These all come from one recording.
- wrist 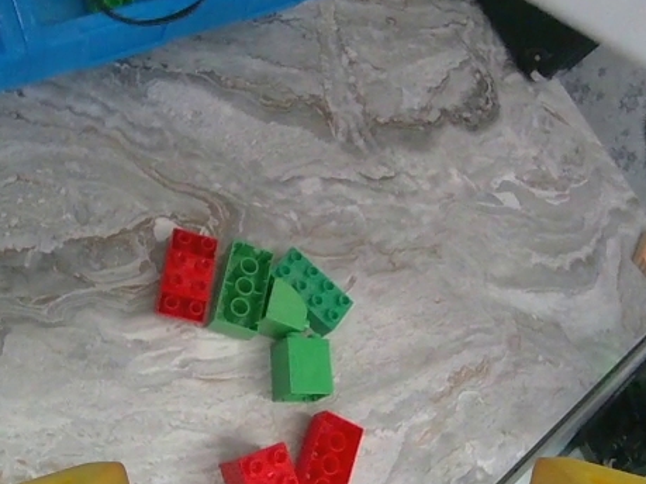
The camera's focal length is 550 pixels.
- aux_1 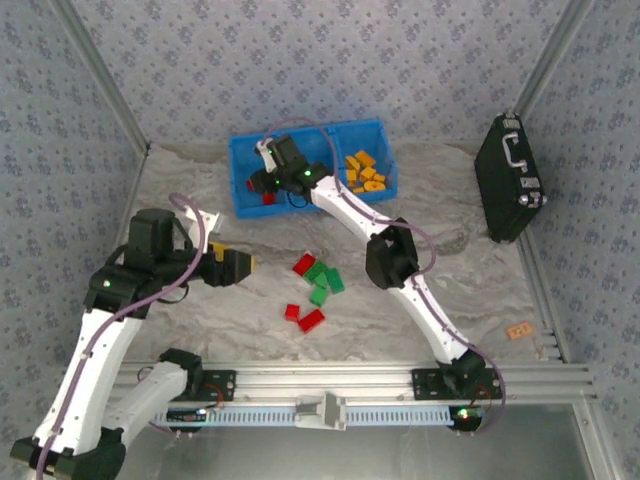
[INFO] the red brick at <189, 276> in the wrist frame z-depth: 370 mm
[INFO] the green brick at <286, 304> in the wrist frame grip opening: 29 mm
